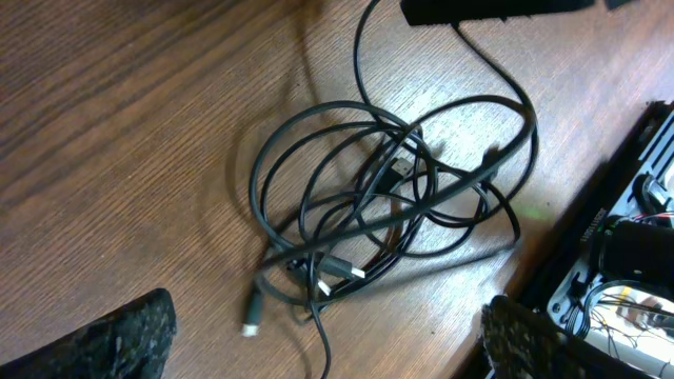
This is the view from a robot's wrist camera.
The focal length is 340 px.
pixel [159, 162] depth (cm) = 17.8
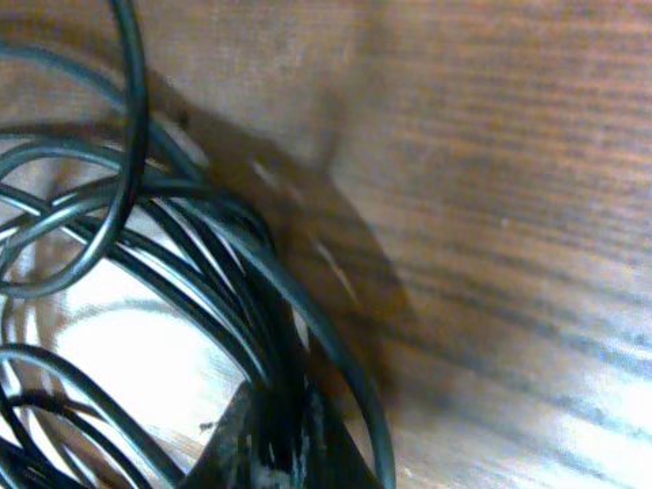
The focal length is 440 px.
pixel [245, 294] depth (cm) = 9.2
